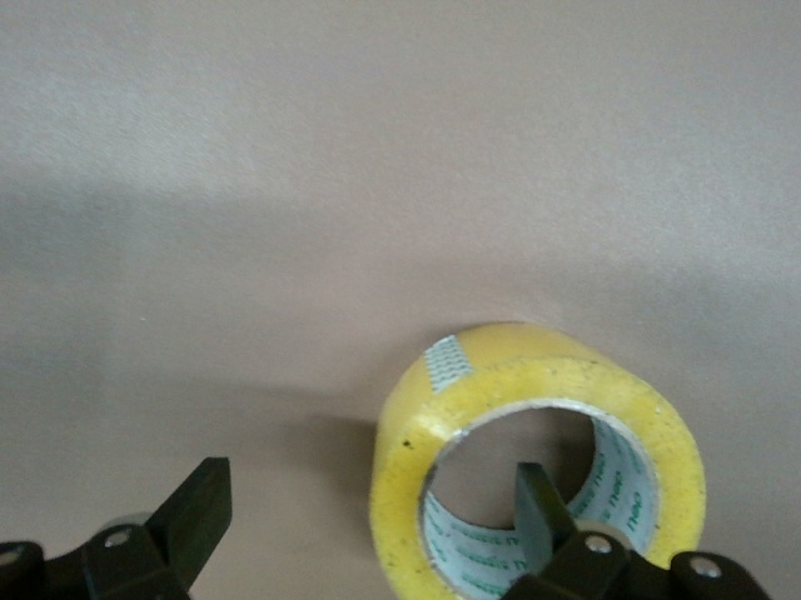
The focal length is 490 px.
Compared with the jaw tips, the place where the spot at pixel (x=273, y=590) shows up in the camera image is lower.
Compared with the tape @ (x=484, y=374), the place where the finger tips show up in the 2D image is lower.
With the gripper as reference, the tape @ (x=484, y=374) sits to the right.
